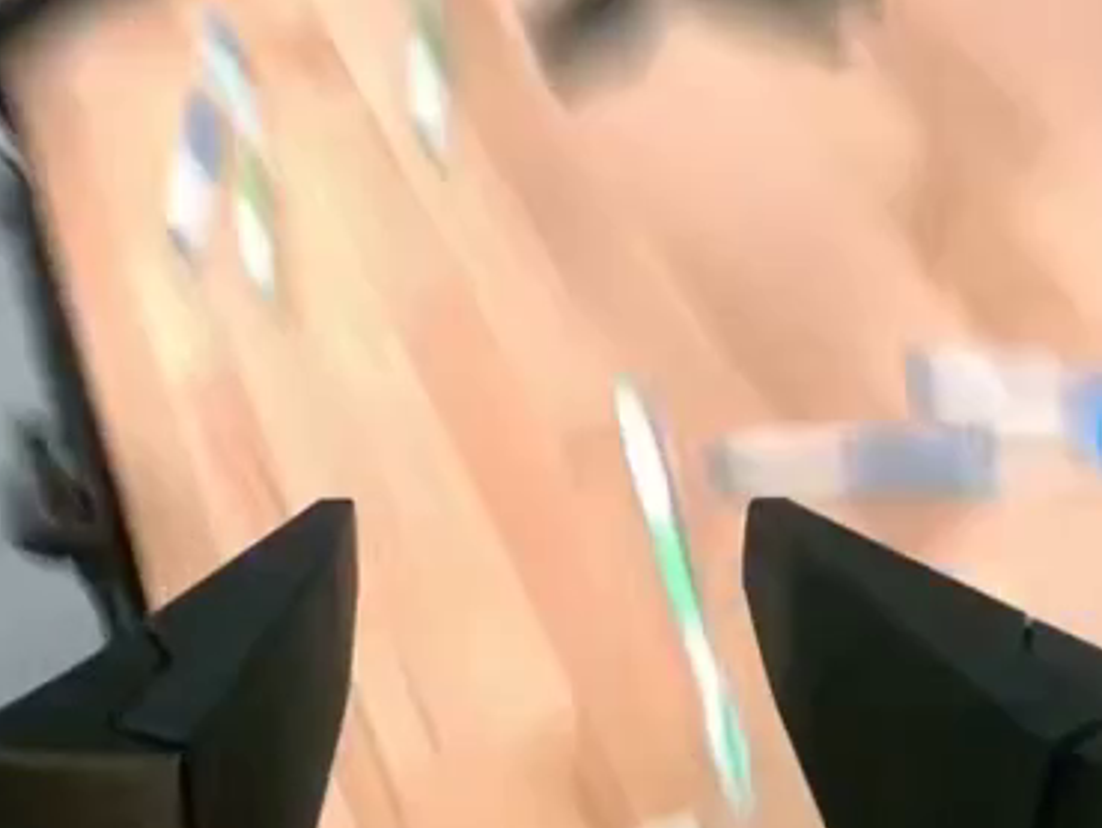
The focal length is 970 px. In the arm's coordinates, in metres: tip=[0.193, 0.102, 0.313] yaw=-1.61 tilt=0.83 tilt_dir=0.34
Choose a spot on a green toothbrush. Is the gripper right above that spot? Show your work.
Green toothbrush: at (644, 457)
Where the gripper would land: (797, 710)
Gap right in the picture ≈ -0.056 m
Gap up in the picture ≈ 0.116 m
Picture right, in the arm's axes = (cos(yaw), sin(yaw)) = (cos(-1.61), sin(-1.61)) = (-0.039, -0.999)
Picture up, in the arm's axes = (-sin(yaw), cos(yaw)) = (0.999, -0.039)
Move = gap right × picture right + gap up × picture up = -0.056 × (-0.039, -0.999) + 0.116 × (0.999, -0.039) = (0.118, 0.051) m
Goal = tip + move = (0.193, 0.102) + (0.118, 0.051) = (0.311, 0.153) m
Length of the move = √(0.118² + 0.051²) = 0.129 m
Lined up (within 0.02 m)? 0.129 ≥ 0.02, so no
